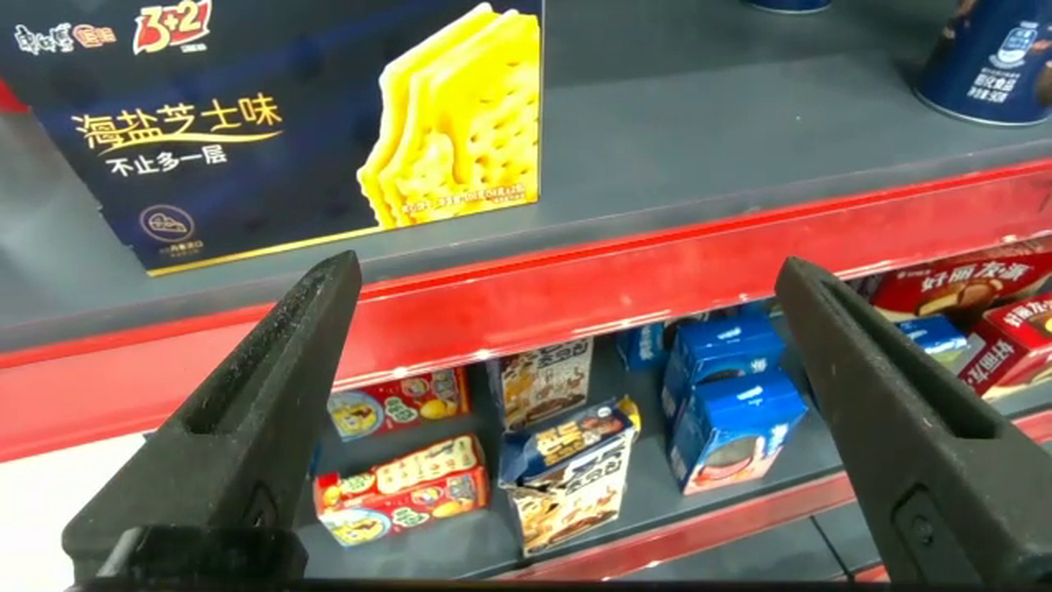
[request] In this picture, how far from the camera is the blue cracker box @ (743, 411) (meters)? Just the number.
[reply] 0.491
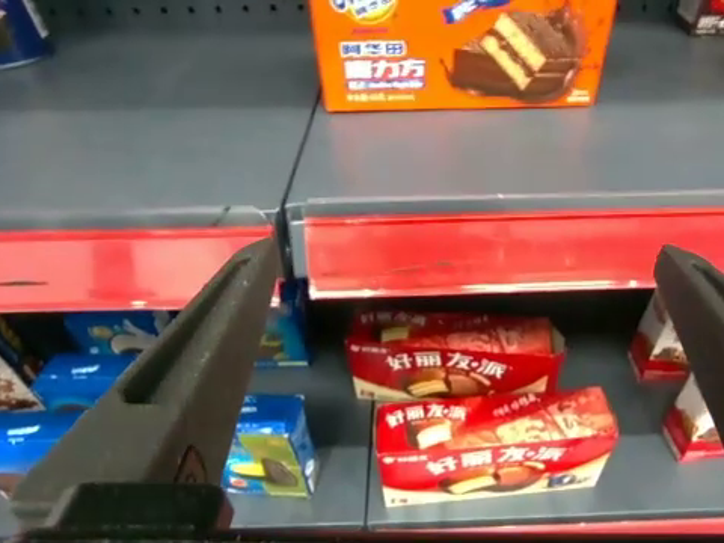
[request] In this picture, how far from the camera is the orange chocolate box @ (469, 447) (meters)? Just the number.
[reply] 0.425
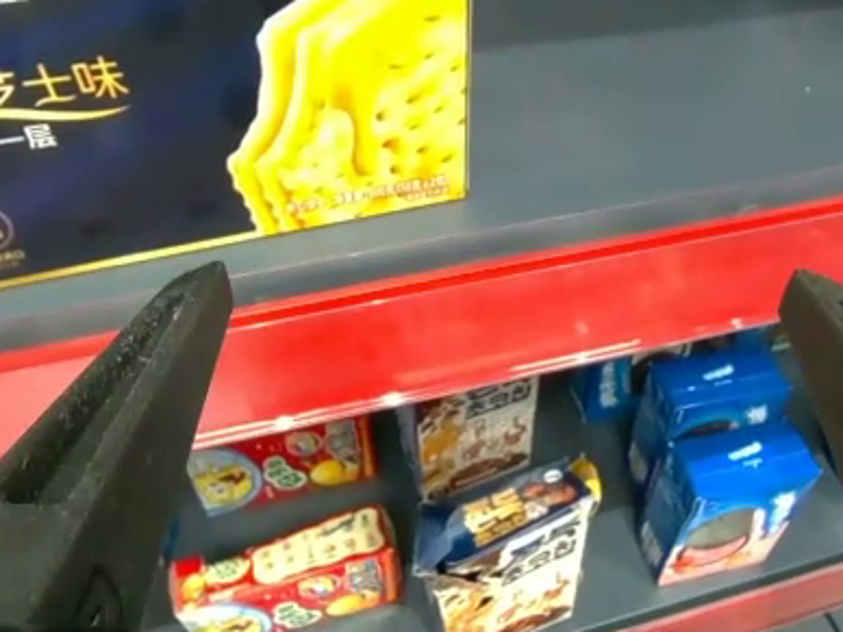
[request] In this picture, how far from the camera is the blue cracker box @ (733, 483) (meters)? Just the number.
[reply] 0.490
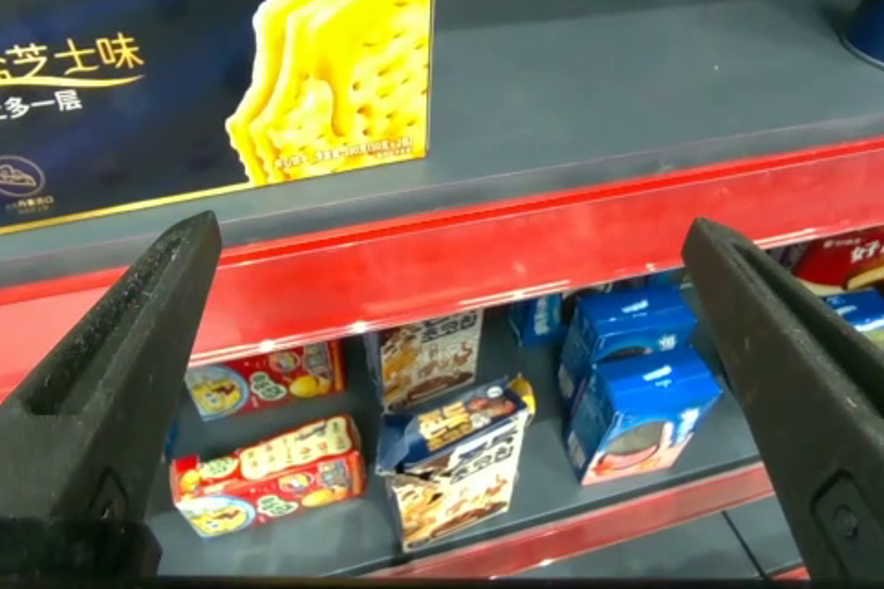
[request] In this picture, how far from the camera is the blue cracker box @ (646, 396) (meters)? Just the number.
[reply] 0.489
